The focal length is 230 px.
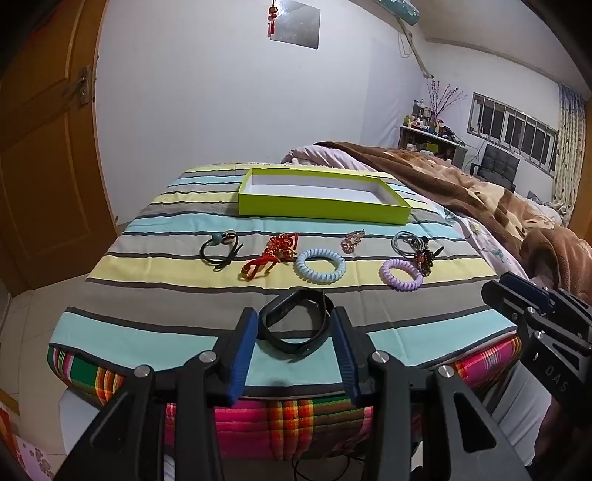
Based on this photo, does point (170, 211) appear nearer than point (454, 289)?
No

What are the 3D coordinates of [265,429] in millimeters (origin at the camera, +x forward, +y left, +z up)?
(116, 18, -115)

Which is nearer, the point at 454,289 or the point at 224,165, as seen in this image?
the point at 454,289

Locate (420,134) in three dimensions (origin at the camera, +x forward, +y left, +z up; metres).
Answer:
(2.019, -1.448, 1.359)

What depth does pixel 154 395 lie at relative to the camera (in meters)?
0.058

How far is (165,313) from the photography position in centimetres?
17.5

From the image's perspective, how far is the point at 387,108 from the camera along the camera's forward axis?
5.909 feet

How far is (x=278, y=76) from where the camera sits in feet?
3.747

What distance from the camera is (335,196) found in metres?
0.418

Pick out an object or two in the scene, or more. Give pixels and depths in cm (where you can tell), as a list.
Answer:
- red knot charm (274,254): 25.7 cm
- lime-green open box (322,209): 32.7 cm
- teal bead (216,236): 26.7 cm
- black wristband (296,326): 18.1 cm
- wooden door (41,167)
- dark bead bracelet (426,261)

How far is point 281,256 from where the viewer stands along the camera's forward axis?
10.13 inches

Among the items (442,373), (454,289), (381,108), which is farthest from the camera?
(381,108)

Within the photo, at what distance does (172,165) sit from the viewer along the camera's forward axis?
1141 mm

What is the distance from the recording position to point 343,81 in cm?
138.9

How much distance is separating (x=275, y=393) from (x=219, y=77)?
4.775ft

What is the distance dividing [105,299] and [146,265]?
6.5 cm

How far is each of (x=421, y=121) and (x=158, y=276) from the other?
2.852 metres

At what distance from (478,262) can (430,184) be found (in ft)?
1.814
